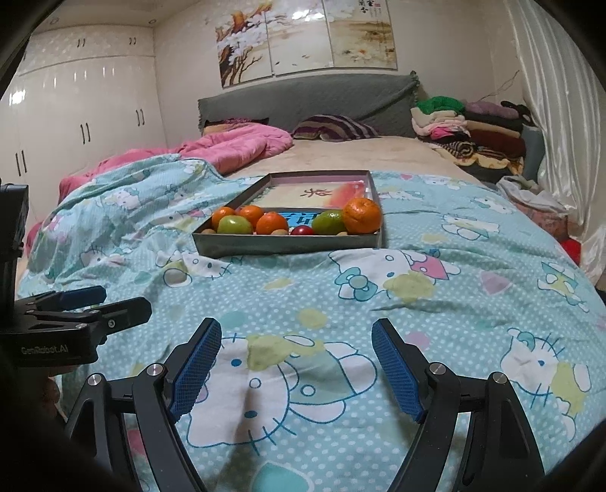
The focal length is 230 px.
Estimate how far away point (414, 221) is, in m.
0.292
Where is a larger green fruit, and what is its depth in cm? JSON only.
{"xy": [232, 224], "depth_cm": 27.0}
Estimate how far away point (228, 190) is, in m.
0.526
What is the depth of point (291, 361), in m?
0.142
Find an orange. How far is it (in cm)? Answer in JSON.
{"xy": [363, 217], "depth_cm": 21.3}
